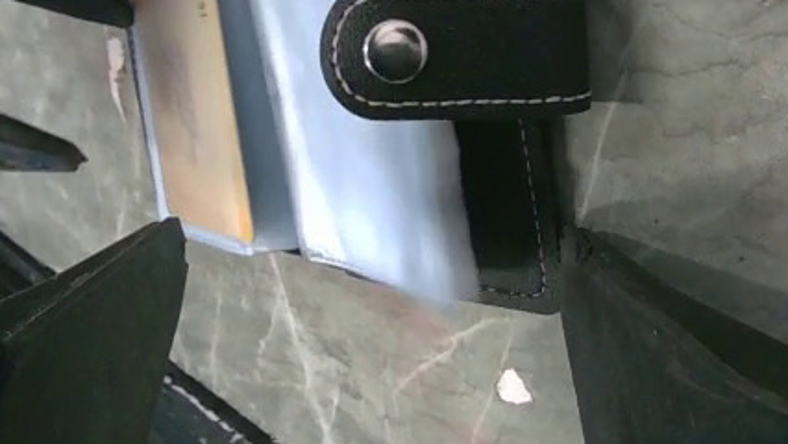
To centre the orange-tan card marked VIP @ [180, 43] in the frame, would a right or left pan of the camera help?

left

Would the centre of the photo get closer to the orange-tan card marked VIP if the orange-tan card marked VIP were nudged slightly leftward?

no

